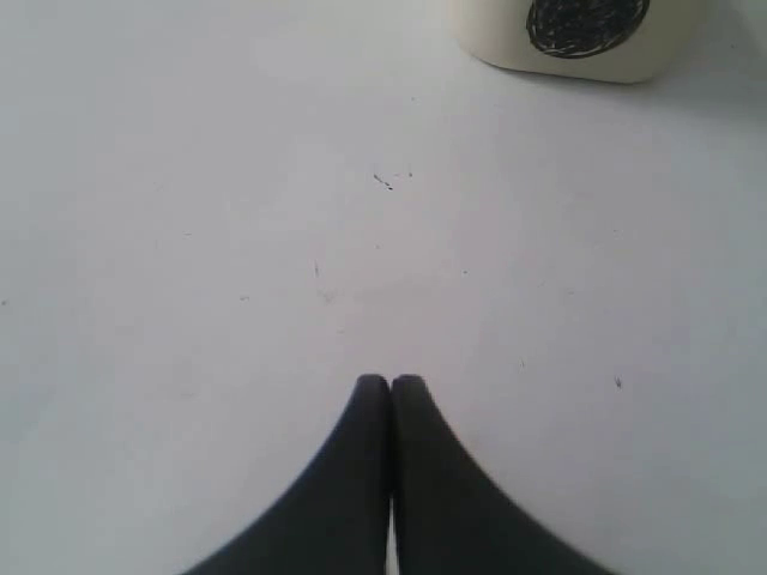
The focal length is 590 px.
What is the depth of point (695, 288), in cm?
29.9
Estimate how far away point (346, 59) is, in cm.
38.3
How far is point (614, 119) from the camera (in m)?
0.377
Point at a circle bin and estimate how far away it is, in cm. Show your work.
Pixel: (575, 36)
Endpoints: (459, 41), (686, 41)
Size in pixels = 686 − 459 = 227 px
Real size ≈ 14.1 cm
Distance from the camera = focal length × real size ÷ size in pixels = 590 × 14.1 ÷ 227 = 36.6 cm
